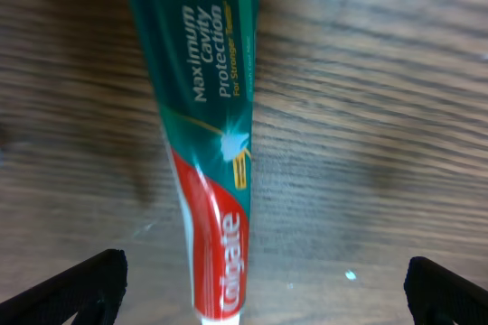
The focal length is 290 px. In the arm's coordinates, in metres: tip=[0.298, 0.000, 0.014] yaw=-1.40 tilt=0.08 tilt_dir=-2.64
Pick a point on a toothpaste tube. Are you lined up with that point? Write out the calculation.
Toothpaste tube: at (211, 162)
Going straight down, the gripper lands at: (261, 223)
Gap right in the image ~ -0.013 m
Gap up in the image ~ 0.040 m
Image right, in the arm's axes = (cos(yaw), sin(yaw)) = (cos(-1.40), sin(-1.40)) = (0.170, -0.985)
Image up, in the arm's axes = (-sin(yaw), cos(yaw)) = (0.985, 0.170)
Move = gap right * image right + gap up * image up = -0.013 * (0.170, -0.985) + 0.040 * (0.985, 0.170) = (0.037, 0.020) m
New position = tip + move = (0.298, 0.000) + (0.037, 0.020) = (0.335, 0.020) m
Length of the move = sqrt(0.037**2 + 0.020**2) = 0.042 m
Lined up (within 0.02 m)? 0.042 >= 0.02, so no
